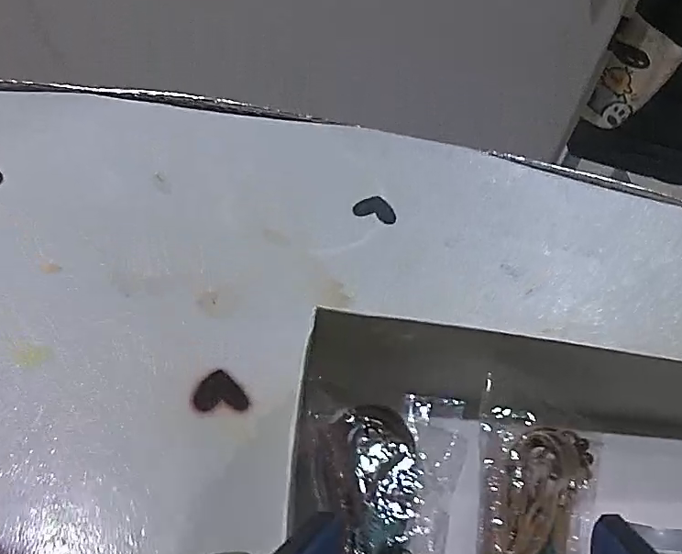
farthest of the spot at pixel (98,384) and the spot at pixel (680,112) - the spot at pixel (680,112)
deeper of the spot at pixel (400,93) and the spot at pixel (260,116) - the spot at pixel (400,93)
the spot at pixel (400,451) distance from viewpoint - 29.2 cm
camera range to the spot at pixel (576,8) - 102.5 cm
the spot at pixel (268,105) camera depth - 116.3 cm
